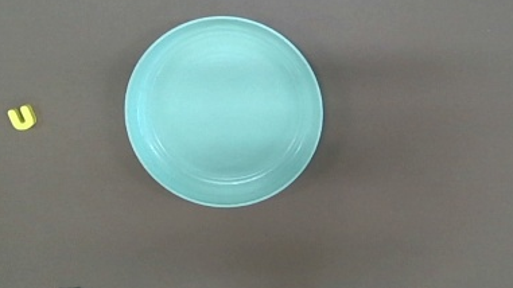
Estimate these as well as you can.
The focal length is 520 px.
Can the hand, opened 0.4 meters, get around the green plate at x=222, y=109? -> yep
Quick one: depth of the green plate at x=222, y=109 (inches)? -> 21.4
